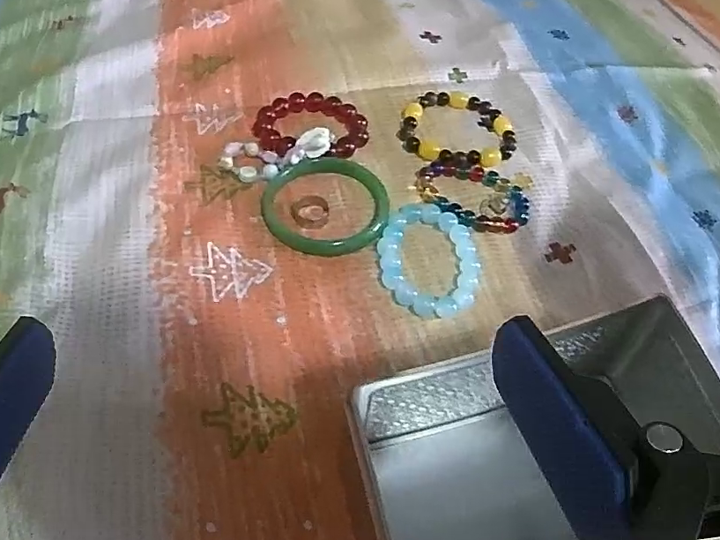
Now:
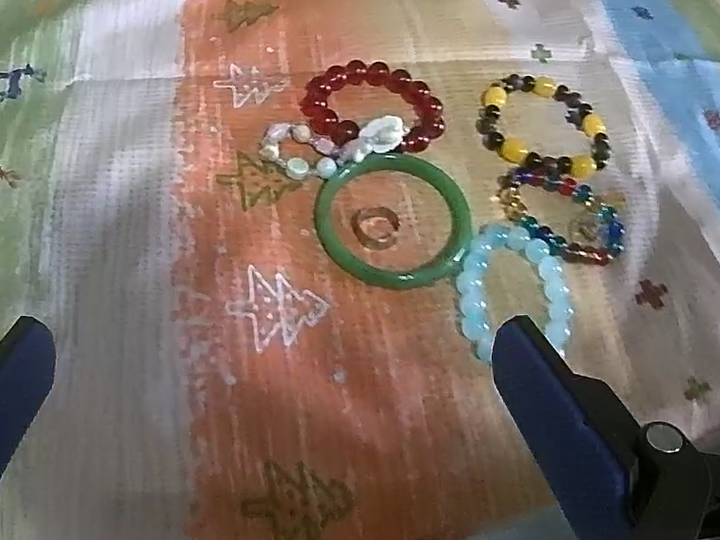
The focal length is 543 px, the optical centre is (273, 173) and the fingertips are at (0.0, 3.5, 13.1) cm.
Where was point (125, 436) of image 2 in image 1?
[109, 367]
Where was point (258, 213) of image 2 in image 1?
[216, 206]
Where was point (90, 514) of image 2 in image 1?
[77, 426]
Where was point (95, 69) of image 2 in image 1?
[87, 111]
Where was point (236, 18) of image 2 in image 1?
[200, 69]
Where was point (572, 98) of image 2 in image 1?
[483, 106]
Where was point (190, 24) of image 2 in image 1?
[163, 75]
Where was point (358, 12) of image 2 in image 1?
[299, 56]
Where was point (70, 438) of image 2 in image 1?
[66, 372]
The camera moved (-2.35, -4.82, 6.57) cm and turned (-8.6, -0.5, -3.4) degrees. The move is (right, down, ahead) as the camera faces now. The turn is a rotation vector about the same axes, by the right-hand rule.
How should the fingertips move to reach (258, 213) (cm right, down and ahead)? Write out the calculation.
In image 1: (216, 206)
Lens distortion: small
Corrected for the turn = (216, 206) rotated by (8.6, 0.5, 3.4) degrees = (221, 121)
Parallax in y = 121 - 213 = -92 px
Pixels from centre = 121 - 173 = -52 px
Depth = (focal length * move down - pixels from centre * move ahead) / parallax = (543 * (-4.82) - (-52) * 6.57) / (-92) = (-2617.26 - (-341.64)) / (-92) = -2275.62 / (-92) = 24.7 cm
Right of the camera = (x - centre x) * depth / focal length = (258 - 273) * 24.7 / 543 = -0.7 cm
Down from the camera = (y - centre y) * depth / focal length = (213 - 173) * 24.7 / 543 = 1.8 cm
From the fingertips = (right, down, depth) - fingertips = (-0.7, 1.8, 24.7) - (0.0, 3.5, 13.1) = (-0.7, -1.7, 11.6) cm
Between the fingers? no
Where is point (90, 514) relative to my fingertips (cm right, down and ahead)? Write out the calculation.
In image 1: (77, 426)
Lens distortion: too large to triangulate
Depth by eye: about 16.0 cm
Right of the camera: about -6.6 cm
Down from the camera: about 12.3 cm
From the fingertips = (right, down, depth) - fingertips = (-6.6, 12.3, 16.0) - (0.0, 3.5, 13.1) = (-6.6, 8.8, 2.9) cm
Between the fingers? no
